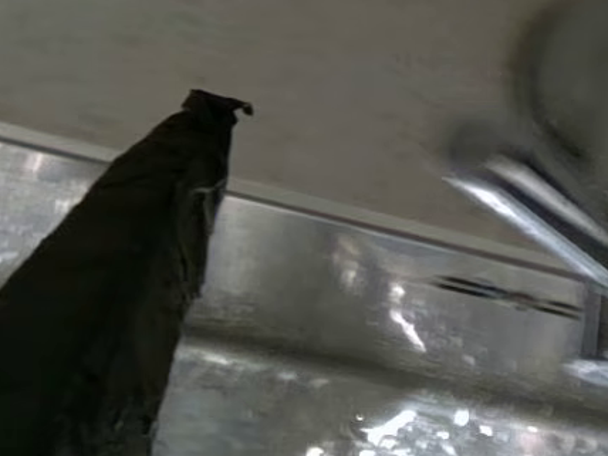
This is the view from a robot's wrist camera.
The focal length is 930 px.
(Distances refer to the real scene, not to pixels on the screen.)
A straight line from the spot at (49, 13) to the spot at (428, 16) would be 8.8 cm long.
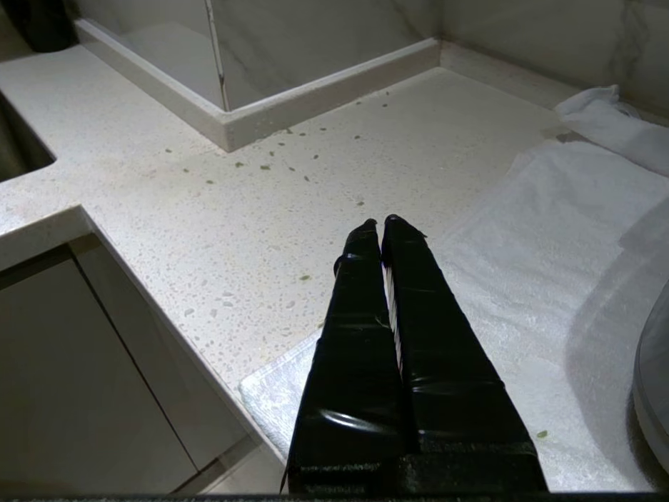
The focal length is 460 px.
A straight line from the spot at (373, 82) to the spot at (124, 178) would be 36.0 cm long.
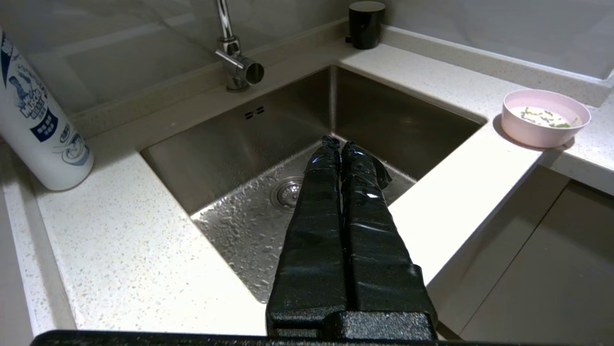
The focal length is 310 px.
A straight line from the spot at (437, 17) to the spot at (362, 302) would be 77.1 cm long.
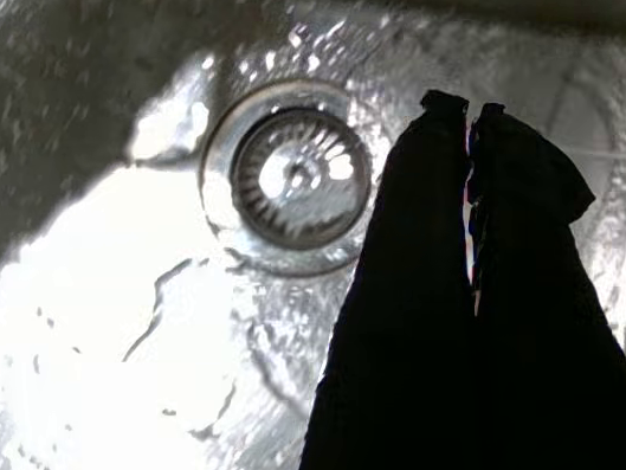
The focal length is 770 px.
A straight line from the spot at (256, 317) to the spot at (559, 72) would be 22.8 cm long.
